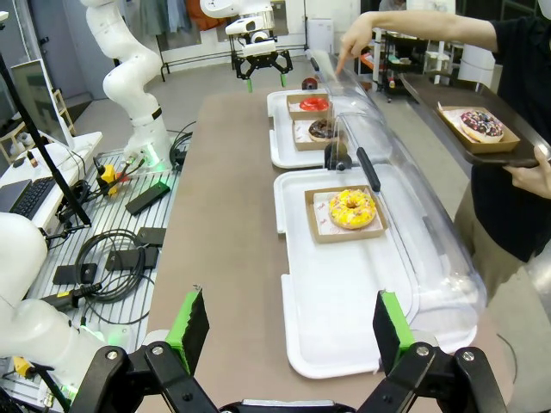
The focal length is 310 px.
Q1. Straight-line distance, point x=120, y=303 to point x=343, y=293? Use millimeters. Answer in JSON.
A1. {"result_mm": 540}

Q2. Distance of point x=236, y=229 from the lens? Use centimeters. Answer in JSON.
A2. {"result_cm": 63.8}

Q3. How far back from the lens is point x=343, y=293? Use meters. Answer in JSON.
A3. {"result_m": 0.501}

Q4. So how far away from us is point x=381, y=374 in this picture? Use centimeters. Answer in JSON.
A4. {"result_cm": 40.1}

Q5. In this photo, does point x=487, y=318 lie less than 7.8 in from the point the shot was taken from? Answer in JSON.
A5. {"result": false}

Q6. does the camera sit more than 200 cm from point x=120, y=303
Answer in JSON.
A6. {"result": false}

